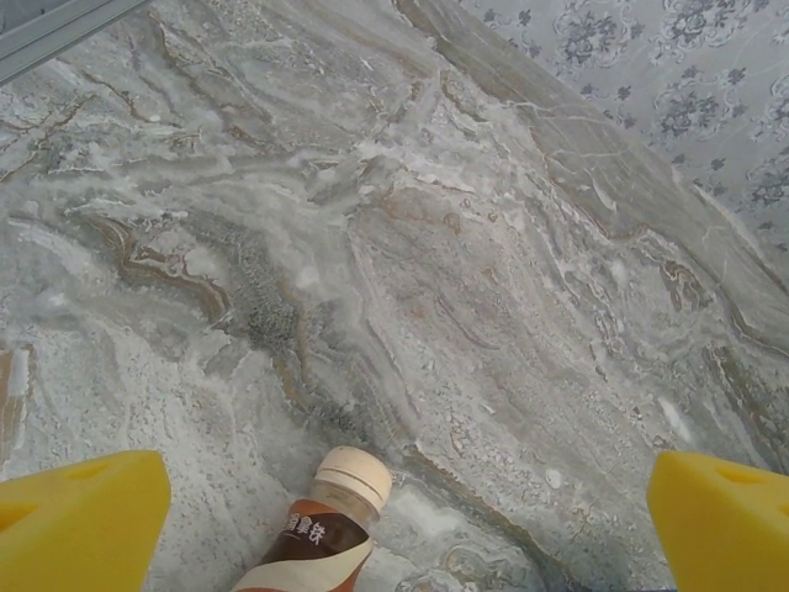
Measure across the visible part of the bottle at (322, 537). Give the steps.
True span ≈ 3.4 cm
Edge pixels: (288, 513), (361, 564)
Span in pixels = sqrt((361 - 288)^2 + (564 - 513)^2) = 89 px
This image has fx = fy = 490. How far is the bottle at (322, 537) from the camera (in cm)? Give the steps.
Distance from the camera = focal length * true span / span in pixels = 490 * 3.4 / 89 = 18.7 cm
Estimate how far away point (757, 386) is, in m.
0.371
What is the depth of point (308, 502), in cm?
19.1
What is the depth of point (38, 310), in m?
0.208
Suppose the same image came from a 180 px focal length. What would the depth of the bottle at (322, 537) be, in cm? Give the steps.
Distance from the camera = focal length * true span / span in pixels = 180 * 3.4 / 89 = 6.9 cm
